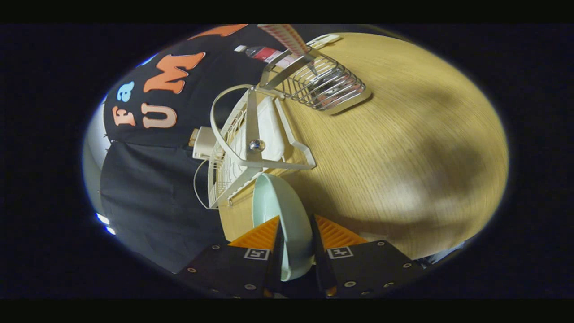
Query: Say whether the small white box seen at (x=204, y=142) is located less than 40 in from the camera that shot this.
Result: Yes.
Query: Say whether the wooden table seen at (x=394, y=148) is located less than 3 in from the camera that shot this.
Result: No.
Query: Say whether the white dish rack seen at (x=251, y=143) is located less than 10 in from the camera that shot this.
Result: Yes.
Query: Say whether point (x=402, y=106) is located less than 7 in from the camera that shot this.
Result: Yes.
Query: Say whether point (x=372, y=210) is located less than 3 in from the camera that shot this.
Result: No.
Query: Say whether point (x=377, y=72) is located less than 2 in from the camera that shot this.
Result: No.
